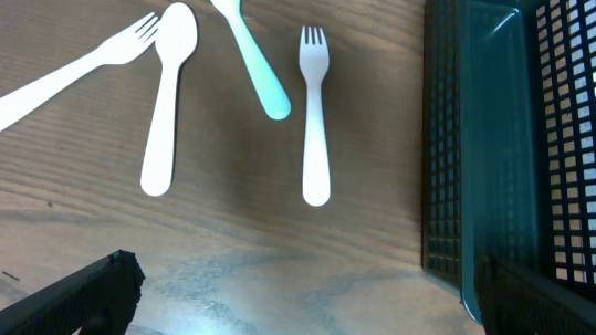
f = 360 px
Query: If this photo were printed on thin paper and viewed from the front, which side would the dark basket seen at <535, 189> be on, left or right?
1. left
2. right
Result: 2
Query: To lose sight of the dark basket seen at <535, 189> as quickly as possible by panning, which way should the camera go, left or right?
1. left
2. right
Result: 1
